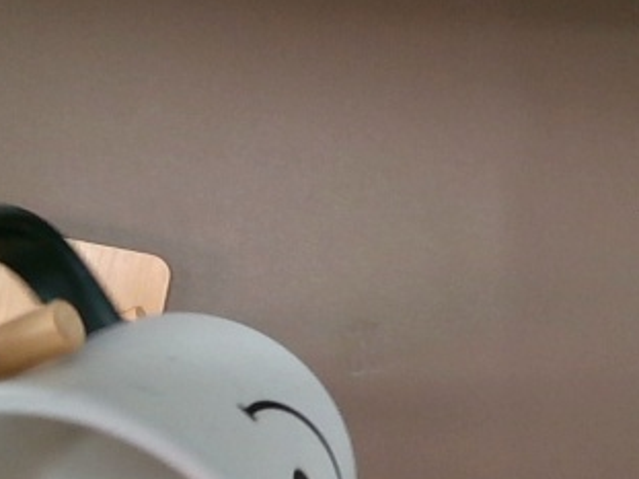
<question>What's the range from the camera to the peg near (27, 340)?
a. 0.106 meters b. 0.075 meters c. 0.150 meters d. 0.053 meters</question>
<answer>c</answer>
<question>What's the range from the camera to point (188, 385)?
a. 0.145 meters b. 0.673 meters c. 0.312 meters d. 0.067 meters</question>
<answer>a</answer>
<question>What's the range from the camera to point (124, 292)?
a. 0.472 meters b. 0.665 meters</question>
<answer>a</answer>
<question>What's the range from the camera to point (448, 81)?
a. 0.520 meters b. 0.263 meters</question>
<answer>a</answer>
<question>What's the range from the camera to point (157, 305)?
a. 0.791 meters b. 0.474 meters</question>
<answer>b</answer>
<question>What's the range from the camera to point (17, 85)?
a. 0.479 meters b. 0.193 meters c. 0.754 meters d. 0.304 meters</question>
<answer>a</answer>
